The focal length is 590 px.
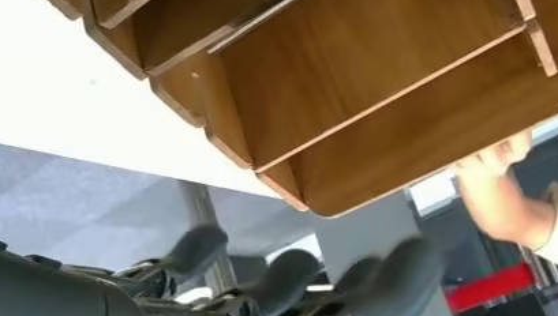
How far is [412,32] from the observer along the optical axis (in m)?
0.18

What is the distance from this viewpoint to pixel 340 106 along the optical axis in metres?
0.18

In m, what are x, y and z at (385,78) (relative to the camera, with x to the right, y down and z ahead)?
(0.033, -0.024, 0.179)

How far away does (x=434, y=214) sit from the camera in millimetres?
3514

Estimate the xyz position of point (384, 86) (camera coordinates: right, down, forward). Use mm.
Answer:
(32, -22, 179)

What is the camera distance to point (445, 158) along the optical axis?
0.19m

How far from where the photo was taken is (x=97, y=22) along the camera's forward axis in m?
0.15

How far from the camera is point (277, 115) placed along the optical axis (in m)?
0.20

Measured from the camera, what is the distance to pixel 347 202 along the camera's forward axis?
20.9 cm

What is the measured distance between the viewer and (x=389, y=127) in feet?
0.68

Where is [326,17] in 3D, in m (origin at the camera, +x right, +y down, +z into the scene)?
(0.016, -0.046, 0.195)

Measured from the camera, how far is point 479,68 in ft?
0.64
